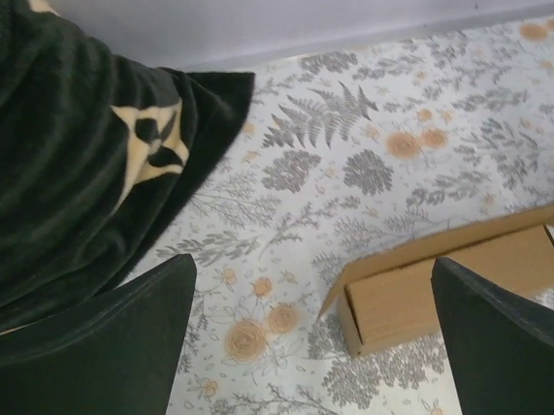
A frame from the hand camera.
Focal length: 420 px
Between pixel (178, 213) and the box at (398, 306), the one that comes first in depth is the box at (398, 306).
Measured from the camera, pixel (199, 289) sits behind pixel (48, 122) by 6.0 cm.
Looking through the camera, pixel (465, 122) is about 50.3 cm away.
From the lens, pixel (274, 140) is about 52.0 cm away.
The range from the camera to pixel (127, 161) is 43.6 cm.
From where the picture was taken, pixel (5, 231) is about 37.3 cm away.
